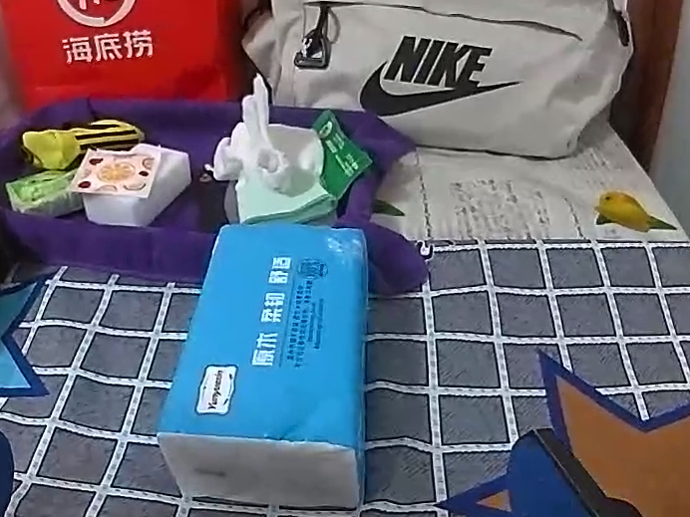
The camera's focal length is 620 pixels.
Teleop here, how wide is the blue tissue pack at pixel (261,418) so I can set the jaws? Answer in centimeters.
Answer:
8.7 centimeters
